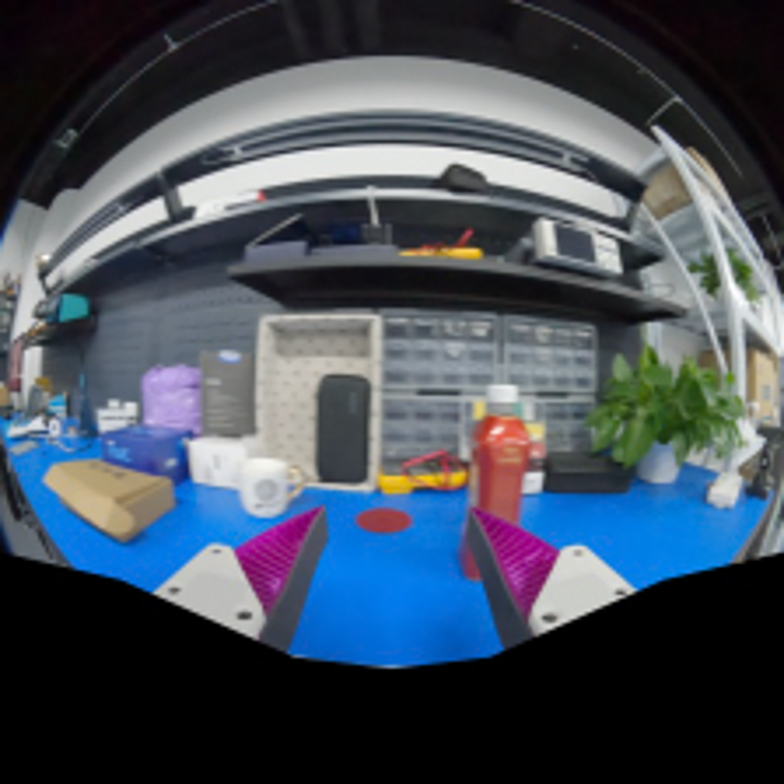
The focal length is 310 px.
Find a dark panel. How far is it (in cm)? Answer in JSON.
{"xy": [323, 397], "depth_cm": 59.8}
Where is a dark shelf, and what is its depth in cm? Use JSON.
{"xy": [456, 271], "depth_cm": 56.1}
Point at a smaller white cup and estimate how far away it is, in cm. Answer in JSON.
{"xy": [264, 488], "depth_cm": 42.5}
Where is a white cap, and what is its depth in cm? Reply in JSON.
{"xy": [502, 393], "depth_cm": 29.7}
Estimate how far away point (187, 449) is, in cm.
55.7
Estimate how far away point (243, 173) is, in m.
0.797
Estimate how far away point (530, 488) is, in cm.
56.3
